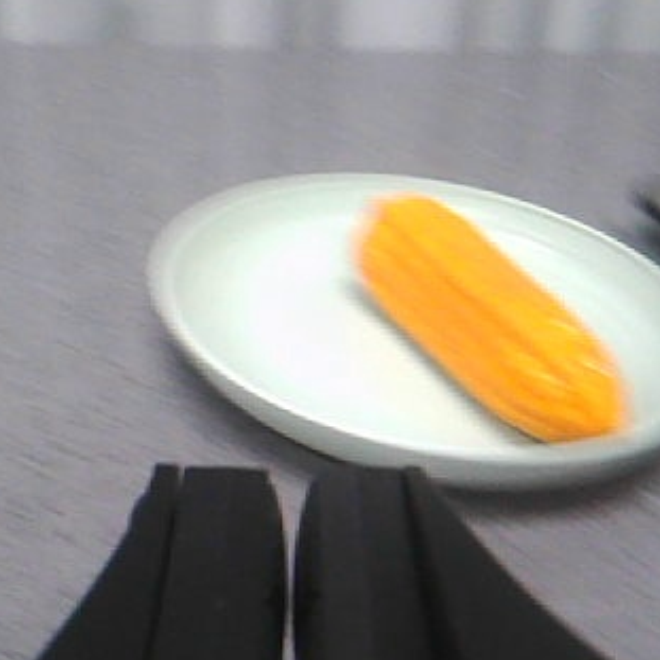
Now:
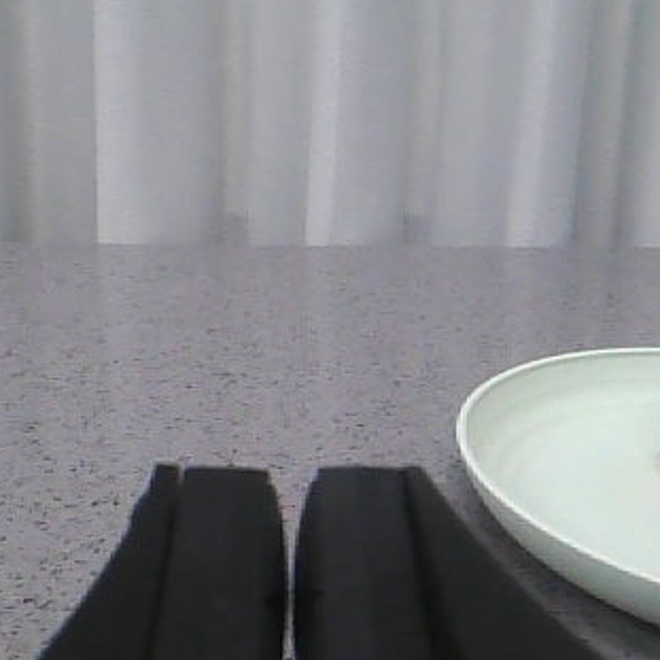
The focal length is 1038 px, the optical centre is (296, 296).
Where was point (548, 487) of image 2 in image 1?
[243, 323]
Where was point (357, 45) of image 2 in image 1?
out of view
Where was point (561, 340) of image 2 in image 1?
[263, 158]
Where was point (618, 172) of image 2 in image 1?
out of view
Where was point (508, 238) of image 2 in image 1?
[216, 37]
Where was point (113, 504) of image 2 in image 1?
out of view
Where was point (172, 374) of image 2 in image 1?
out of view
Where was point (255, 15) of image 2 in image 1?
out of view
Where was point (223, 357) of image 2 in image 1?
out of view
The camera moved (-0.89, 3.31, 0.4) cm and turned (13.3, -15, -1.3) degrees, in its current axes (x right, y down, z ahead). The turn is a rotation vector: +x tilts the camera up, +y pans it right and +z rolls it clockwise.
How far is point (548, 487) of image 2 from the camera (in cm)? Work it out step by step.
Match in image 1: (243, 323)
Lens distortion: small
Corrected for the turn = (243, 323) rotated by (-13.3, 15, 1.3) degrees = (519, 577)
Disparity in y = 577 - 487 = 90 px
Pixels from centre = 577 - 296 = 281 px
Depth = (focal length · move down - pixels from centre · move ahead) / disparity = (1038 · 3.31 - 281 · 0.4) / 90 = (3435.78 - 112.4) / 90 = 3323.38 / 90 = 36.9 cm
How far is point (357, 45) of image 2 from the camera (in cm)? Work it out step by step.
Match in image 1: out of view, so can't triangulate
Depth ≈ 69.0 cm
